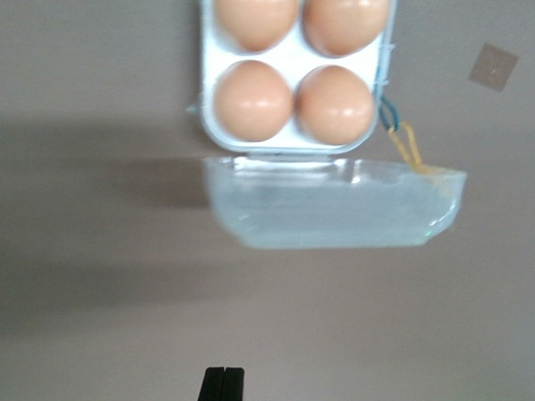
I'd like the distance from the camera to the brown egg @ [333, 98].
Around 203 mm.

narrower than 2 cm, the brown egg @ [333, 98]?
no

